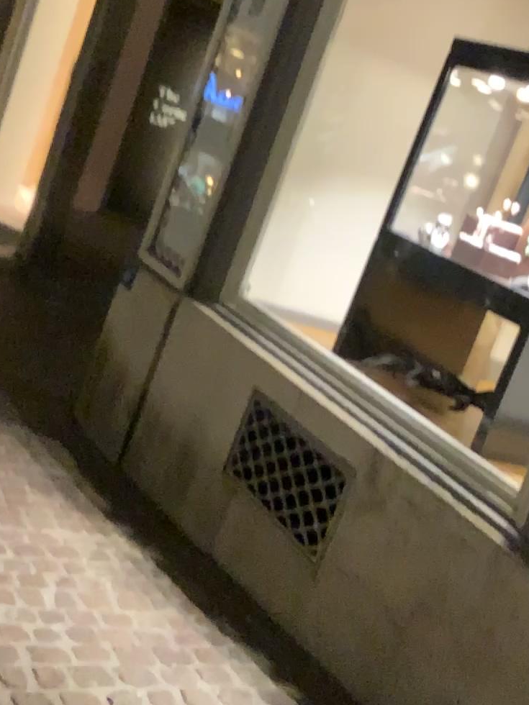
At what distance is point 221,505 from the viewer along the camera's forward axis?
4.02 metres

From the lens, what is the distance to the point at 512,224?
4.43 metres

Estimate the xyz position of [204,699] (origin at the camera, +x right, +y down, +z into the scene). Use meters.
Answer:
(-0.15, 0.87, 2.93)

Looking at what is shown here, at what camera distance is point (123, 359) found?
4.75m

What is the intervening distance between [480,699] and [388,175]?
2.25 metres

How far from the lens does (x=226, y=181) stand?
448cm

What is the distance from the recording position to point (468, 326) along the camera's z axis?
14.7 feet

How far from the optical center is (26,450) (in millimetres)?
4481

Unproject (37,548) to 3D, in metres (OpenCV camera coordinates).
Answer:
(-0.70, 0.60, 3.60)

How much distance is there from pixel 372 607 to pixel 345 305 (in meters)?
1.45

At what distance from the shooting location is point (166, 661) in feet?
10.1

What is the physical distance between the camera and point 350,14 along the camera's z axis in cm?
423

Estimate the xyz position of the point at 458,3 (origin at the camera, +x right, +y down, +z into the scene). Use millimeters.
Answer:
(746, -1343, 4396)

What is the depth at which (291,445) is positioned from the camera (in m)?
3.74
